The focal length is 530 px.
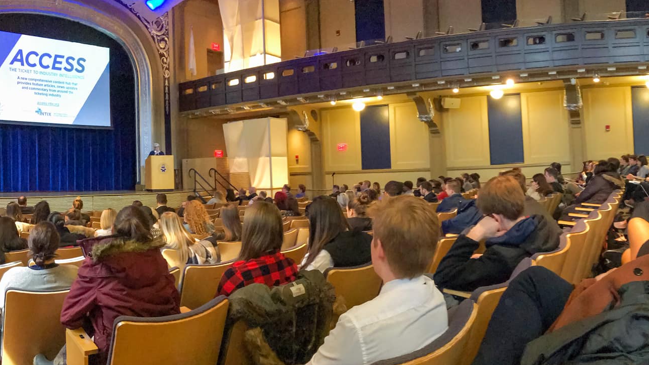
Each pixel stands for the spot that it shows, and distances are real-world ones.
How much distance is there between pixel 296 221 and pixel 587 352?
488cm

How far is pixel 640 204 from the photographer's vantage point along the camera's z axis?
9.58ft

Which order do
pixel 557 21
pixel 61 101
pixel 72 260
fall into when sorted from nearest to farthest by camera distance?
pixel 72 260 → pixel 557 21 → pixel 61 101

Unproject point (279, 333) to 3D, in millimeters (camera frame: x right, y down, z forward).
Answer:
(-167, 566, 1978)

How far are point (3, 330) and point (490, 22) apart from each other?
38.8 feet

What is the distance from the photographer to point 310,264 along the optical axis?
8.87 feet

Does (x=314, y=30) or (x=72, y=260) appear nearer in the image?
(x=72, y=260)

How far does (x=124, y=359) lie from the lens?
1.73m

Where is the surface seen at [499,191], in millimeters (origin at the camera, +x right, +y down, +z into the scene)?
(859, 45, 2610)

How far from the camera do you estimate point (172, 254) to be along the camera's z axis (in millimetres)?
3408

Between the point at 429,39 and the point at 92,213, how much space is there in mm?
7256

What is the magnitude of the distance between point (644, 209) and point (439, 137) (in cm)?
1014

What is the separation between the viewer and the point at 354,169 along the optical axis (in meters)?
14.1

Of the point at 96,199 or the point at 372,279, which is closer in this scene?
the point at 372,279

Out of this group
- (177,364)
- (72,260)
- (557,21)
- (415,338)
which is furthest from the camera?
(557,21)

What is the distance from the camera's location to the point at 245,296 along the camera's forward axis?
1965 mm

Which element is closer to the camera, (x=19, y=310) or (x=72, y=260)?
(x=19, y=310)

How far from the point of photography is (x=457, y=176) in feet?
41.8

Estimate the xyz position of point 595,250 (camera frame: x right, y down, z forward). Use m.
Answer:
(2.05, 0.52, 3.98)

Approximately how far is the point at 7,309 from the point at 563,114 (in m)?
11.8

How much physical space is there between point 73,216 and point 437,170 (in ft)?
29.7

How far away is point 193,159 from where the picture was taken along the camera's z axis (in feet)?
48.1

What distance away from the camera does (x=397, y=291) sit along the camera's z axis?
1320 millimetres
